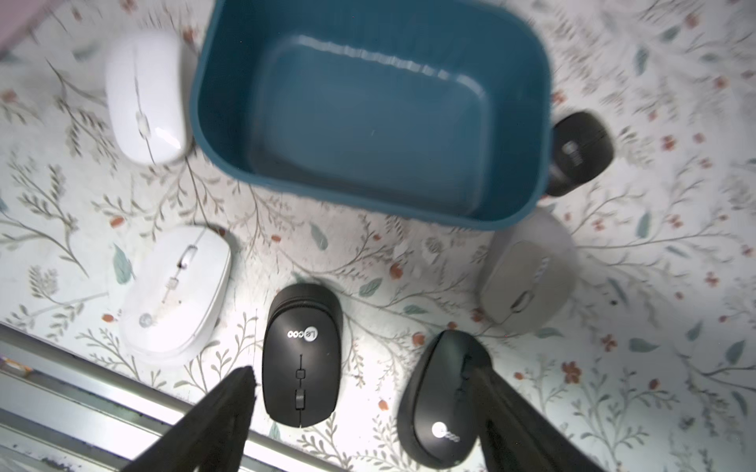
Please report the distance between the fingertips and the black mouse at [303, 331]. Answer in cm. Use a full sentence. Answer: The black mouse at [303, 331] is located 10.6 cm from the end effector's fingertips.
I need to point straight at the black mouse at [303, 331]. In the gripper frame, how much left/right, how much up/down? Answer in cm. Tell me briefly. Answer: Move the gripper 4.7 cm left and 5.6 cm down.
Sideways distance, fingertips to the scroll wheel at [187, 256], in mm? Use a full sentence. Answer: To line the gripper up with the scroll wheel at [187, 256], it needs to move 135 mm left.
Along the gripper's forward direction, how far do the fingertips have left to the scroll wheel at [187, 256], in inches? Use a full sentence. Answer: Depth-wise, along the approach, the scroll wheel at [187, 256] lies in front of the fingers by 4.1 in.
